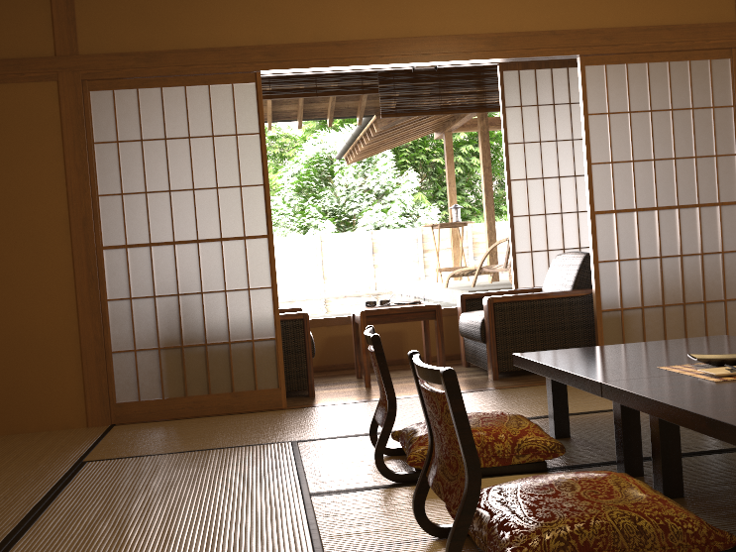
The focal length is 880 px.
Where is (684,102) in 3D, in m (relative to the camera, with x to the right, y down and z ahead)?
(3.15, -1.72, 8.80)

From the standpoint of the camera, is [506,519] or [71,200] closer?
[506,519]

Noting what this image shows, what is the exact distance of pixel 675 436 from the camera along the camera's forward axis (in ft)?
8.98

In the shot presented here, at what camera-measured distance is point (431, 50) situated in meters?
5.12

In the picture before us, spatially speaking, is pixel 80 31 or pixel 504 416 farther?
pixel 80 31

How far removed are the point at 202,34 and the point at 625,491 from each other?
3.67 m

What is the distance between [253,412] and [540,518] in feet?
10.0

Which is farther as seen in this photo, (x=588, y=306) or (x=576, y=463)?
(x=588, y=306)

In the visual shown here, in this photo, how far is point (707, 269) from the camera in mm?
8763

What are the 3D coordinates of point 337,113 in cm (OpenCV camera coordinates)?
(-29, -155, 844)

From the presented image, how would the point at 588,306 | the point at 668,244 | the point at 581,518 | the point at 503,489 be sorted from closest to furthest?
1. the point at 581,518
2. the point at 503,489
3. the point at 588,306
4. the point at 668,244

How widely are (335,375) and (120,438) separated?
86.5 inches

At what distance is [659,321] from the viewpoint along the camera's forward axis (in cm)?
827

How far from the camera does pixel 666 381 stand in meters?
2.81

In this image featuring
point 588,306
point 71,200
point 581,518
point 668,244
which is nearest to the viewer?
point 581,518

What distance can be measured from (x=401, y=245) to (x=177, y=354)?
18.7 ft

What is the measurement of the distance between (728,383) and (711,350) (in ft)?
2.77

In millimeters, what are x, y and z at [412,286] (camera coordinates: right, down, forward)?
(543, 134, 10719)

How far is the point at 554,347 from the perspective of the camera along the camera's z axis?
5.61 m

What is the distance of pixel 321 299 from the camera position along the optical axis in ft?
38.8

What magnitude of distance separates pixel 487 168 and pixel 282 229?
8295mm

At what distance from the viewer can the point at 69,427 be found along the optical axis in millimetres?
4891

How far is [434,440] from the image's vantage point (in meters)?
2.48
